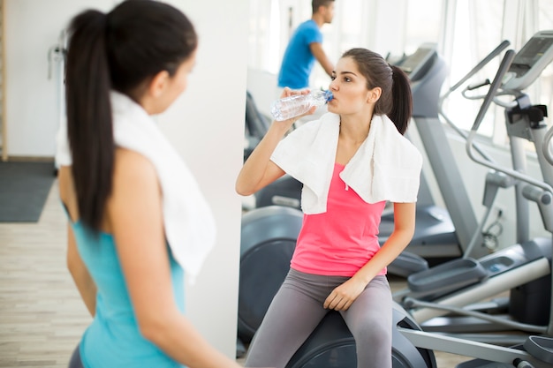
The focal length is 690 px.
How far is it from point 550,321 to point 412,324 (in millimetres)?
982

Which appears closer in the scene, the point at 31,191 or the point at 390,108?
the point at 390,108

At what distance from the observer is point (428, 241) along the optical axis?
12.5 ft

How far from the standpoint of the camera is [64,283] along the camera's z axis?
3619 millimetres

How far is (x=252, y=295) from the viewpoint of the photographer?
9.09 ft

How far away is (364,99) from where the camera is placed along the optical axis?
1.91 m

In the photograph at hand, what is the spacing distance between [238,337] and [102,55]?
82.3 inches

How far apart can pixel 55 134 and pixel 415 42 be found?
3625 millimetres

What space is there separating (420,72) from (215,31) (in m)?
1.89

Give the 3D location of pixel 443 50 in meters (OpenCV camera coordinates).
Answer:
(1.33, -1.07, 5.50)

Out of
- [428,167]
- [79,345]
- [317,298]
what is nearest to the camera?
[79,345]

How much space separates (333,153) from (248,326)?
1.15 meters

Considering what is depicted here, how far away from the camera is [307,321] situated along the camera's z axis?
1841 millimetres

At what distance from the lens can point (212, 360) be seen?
981 mm

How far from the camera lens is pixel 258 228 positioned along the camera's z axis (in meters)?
2.80

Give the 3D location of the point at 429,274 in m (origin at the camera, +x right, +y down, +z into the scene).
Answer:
(0.71, 0.42, 3.18)

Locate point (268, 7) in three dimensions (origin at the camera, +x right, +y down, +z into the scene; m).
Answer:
(-0.11, -2.49, 9.68)

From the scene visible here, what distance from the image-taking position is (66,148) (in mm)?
1001

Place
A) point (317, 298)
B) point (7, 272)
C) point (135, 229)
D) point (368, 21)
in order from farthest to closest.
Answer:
point (368, 21), point (7, 272), point (317, 298), point (135, 229)

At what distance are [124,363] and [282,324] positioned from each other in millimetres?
801

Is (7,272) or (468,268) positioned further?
(7,272)

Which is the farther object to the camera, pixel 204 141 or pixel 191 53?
pixel 204 141

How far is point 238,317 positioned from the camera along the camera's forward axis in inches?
110
